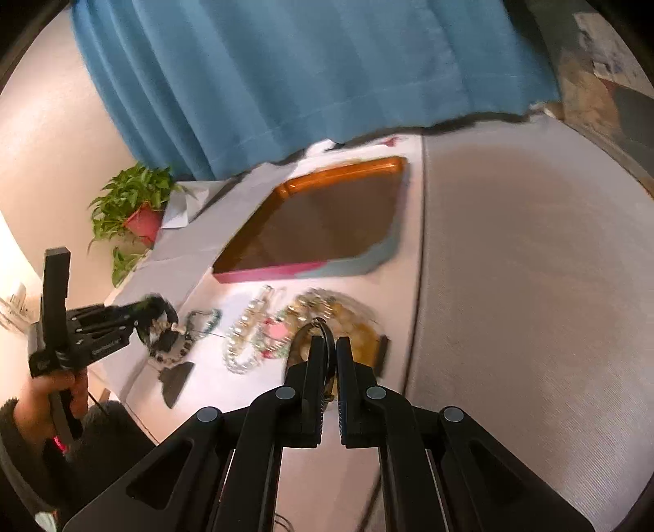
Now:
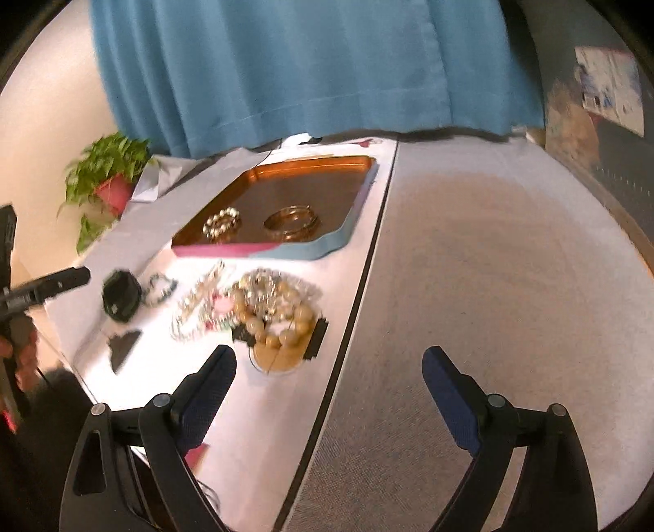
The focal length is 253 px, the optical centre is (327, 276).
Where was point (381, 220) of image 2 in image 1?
[426, 224]
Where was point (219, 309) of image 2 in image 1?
[274, 336]
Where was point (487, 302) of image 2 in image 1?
[542, 301]
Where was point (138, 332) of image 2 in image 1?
[189, 365]
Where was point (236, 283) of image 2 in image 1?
[288, 307]
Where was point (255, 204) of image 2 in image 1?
[293, 220]
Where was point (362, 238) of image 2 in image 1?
[410, 246]
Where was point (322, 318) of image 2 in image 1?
[382, 337]
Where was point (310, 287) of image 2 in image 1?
[366, 304]
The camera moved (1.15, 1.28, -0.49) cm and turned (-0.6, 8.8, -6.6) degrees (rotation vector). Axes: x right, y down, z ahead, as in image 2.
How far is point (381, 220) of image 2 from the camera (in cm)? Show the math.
In image 1: (426, 224)
Lens distortion: too large to triangulate
Depth by eye ~ 24.8 cm
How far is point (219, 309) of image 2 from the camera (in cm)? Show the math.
In image 1: (274, 336)
Lens distortion: too large to triangulate
Depth by eye ~ 20.0 cm
